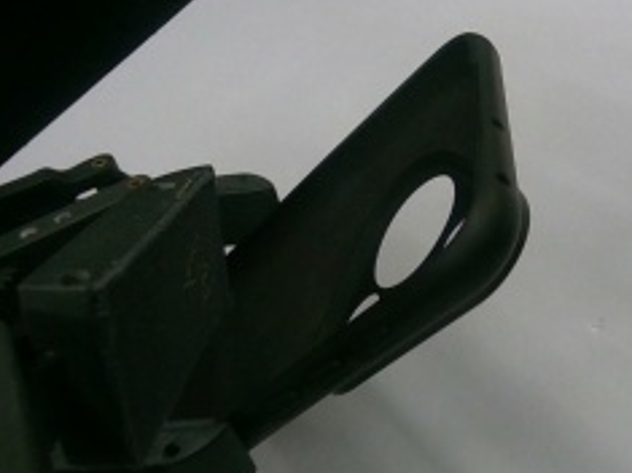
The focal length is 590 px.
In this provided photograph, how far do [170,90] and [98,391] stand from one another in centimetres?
38.7

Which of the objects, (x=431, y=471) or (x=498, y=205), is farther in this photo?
(x=431, y=471)

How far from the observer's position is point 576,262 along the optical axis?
21.6 cm

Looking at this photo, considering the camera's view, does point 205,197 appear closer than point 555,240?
Yes

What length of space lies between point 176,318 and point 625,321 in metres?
0.17

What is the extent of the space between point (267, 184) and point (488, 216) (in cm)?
10.5

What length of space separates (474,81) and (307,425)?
0.16m

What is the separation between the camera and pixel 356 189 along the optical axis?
16.1cm

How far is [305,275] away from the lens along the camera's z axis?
0.16 meters

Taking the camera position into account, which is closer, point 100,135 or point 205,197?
point 205,197

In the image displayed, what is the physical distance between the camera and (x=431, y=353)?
0.23m

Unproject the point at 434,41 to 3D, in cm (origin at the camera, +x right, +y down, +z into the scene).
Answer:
(6.7, -11.1, 32.2)

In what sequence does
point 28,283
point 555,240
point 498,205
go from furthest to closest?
point 555,240 > point 498,205 > point 28,283

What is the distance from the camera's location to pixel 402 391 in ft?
0.75

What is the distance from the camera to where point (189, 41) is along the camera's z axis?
459 millimetres

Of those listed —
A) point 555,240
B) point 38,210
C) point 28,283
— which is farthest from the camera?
point 555,240

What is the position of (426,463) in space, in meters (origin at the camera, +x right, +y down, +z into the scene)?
(0.040, 0.081, 0.209)

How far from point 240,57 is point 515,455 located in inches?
12.51

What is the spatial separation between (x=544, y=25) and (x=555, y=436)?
0.21 metres

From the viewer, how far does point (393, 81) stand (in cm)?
32.2

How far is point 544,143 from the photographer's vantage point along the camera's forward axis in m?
0.25

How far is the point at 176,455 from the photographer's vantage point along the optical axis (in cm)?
12.8

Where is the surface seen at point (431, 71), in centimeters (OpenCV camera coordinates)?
(2.9, -4.2, 14.4)
